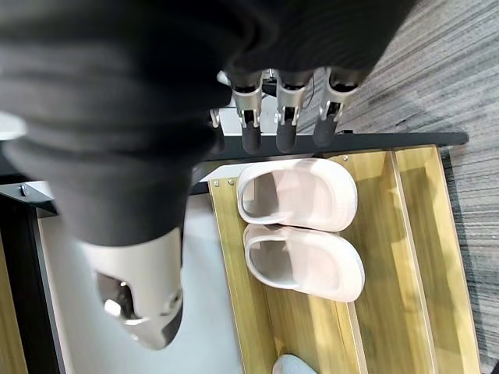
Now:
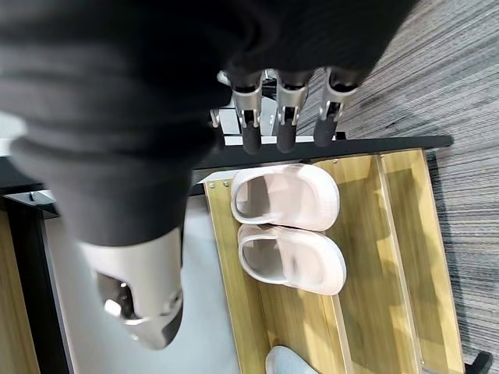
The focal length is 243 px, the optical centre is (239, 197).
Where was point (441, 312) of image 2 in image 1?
[458, 320]
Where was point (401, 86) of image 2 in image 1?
[412, 82]
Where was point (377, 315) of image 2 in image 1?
[392, 323]
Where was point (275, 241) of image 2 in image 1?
[284, 242]
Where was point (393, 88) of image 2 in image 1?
[404, 84]
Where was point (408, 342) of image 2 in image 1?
[426, 352]
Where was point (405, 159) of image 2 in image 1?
[418, 157]
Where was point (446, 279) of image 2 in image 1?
[463, 284]
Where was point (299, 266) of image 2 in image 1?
[311, 269]
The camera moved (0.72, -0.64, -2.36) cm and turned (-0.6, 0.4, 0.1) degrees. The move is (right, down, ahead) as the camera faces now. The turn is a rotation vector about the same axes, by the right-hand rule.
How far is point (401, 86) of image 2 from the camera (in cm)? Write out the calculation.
Match in image 1: (412, 82)
Lens distortion: small
Without the rotation = (412, 82) rotated by (0.6, -0.4, -0.1) degrees = (410, 79)
Parallax in x = 410 − 401 = 9 px, too small to triangulate
Depth by eye ≈ 57.2 cm
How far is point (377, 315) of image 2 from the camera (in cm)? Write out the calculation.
Match in image 1: (392, 323)
Lens distortion: small
Without the rotation = (392, 323) rotated by (0.6, -0.4, -0.1) degrees = (389, 319)
Parallax in x = 389 − 377 = 12 px
Pixels from centre = 389 − 239 = 150 px
Depth = (focal length × move right − pixels from centre × move ahead) / parallax = (243 × 0.72 − 150 × (-2.36)) / 12 = (174.96 − (-354)) / 12 = 528.96 / 12 = 44.1 cm
